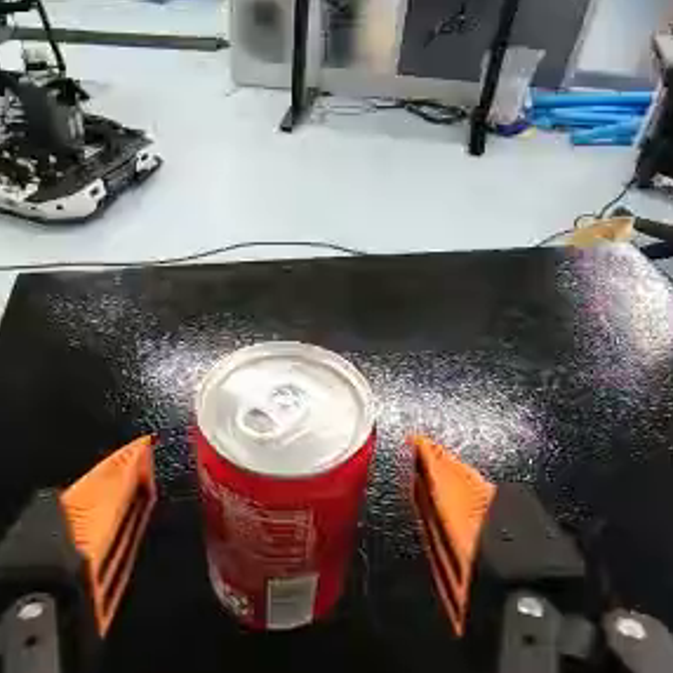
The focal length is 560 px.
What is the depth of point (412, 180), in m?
2.31
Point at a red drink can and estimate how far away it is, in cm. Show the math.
Location: (283, 431)
Opposite edges: (201, 485), (363, 485)
Size in the image = 363 − 201 = 162 px
True size ≈ 4.9 cm
Distance = focal length × true size ÷ size in the image = 560 × 4.9 ÷ 162 = 16.9 cm
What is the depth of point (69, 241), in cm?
189.6
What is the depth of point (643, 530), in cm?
25.6
